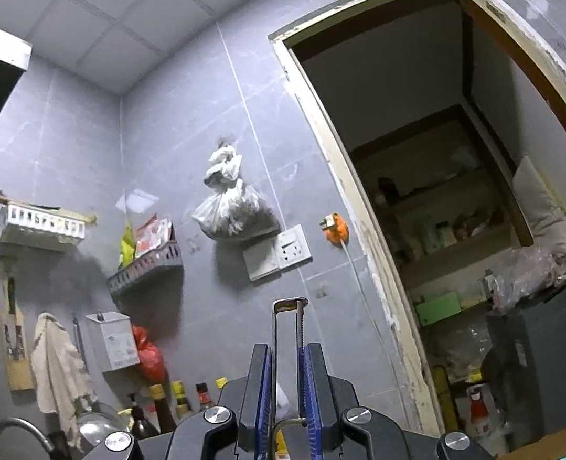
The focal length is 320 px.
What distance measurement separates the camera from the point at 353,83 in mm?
1537

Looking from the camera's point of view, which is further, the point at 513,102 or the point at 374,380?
the point at 513,102

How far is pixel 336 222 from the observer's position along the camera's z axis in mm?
718

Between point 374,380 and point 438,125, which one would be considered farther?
point 438,125

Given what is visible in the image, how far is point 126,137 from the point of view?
121.4cm

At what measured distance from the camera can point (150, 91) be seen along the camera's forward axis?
3.991 feet

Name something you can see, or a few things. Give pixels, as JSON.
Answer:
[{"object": "thin wire-framed utensil", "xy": [287, 317]}]

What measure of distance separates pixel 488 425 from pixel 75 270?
6.043 feet

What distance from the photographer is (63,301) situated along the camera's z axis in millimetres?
726

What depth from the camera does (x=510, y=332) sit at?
2.969 feet

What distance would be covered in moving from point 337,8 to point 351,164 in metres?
0.604

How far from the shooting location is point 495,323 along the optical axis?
106.3cm

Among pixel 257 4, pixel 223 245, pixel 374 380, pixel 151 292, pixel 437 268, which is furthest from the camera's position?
pixel 437 268

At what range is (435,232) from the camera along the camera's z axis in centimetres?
181.1

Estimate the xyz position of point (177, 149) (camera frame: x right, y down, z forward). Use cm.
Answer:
(-35.7, -28.1, 103.5)

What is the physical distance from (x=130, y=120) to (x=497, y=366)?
1.982 m

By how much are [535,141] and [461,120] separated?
0.758 metres

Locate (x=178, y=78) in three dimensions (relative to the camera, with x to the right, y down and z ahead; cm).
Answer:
(-40.9, -61.2, 114.1)
